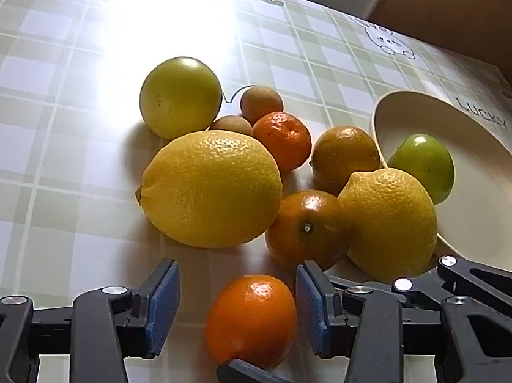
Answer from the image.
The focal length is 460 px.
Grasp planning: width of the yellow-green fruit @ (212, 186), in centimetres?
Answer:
roughly 6.5 centimetres
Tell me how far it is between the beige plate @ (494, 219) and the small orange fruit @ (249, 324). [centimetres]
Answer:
roughly 27.3 centimetres
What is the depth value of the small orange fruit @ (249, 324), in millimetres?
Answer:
roughly 167 millimetres
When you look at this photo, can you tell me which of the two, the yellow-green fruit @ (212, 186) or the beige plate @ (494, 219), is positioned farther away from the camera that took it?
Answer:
the beige plate
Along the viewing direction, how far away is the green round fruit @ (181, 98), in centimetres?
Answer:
roughly 24.5 centimetres
